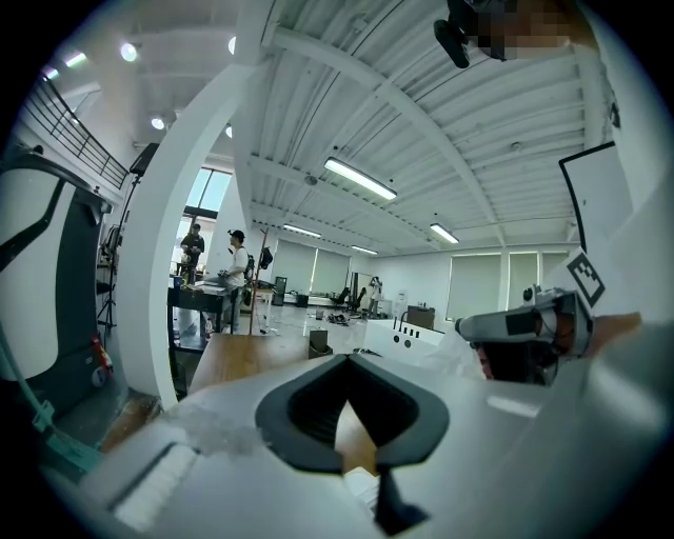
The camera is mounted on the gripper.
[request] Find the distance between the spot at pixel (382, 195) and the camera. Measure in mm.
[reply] Roughly 2238 mm from the viewpoint.
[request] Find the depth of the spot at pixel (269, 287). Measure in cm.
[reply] That's 324.5 cm.
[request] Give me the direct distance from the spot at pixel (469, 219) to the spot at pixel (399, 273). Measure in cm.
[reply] Estimated: 291.7 cm.
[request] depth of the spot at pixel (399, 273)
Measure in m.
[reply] Close to 5.340 m.
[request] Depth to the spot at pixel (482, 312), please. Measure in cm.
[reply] About 335.5 cm.
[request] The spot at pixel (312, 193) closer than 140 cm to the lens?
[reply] No
